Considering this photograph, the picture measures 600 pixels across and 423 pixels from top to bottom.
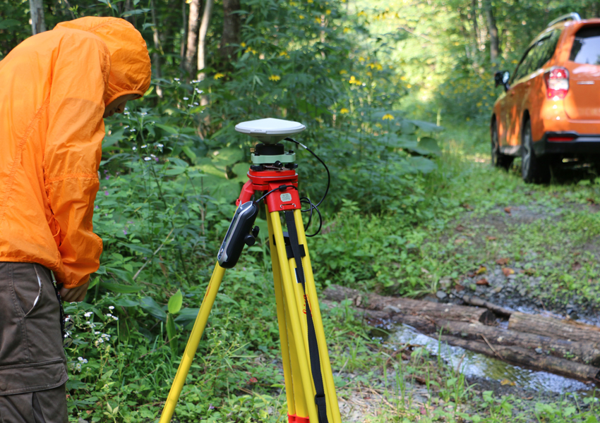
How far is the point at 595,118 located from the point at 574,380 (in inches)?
131

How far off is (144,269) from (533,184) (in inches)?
201

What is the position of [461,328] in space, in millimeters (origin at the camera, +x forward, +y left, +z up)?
(3281, -1131, -824)

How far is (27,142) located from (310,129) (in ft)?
12.2

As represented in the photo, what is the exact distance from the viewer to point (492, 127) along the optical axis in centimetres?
794

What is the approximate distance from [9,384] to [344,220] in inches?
148

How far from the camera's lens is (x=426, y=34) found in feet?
65.7

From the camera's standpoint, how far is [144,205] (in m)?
3.22

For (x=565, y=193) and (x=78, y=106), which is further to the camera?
(x=565, y=193)

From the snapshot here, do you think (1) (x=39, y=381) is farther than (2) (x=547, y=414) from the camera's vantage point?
No

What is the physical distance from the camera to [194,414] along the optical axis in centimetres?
216

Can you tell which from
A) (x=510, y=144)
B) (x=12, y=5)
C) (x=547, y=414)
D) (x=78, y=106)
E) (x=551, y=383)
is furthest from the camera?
(x=510, y=144)

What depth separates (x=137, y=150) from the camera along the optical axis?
3.19m

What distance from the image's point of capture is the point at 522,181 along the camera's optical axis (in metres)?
6.24

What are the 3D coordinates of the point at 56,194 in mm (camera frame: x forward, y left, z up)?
(1323, 690, 49)

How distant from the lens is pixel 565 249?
4.18 m

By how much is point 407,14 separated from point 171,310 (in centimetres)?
1947

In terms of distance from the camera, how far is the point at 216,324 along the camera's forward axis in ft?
8.49

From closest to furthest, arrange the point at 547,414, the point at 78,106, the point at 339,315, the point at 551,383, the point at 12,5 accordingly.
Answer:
the point at 78,106, the point at 547,414, the point at 551,383, the point at 339,315, the point at 12,5

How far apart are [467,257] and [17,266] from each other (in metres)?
3.81

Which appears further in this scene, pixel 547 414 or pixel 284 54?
pixel 284 54

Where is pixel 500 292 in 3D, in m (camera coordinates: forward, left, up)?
(3.86, -1.65, -0.67)

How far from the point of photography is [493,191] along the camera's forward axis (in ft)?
19.3
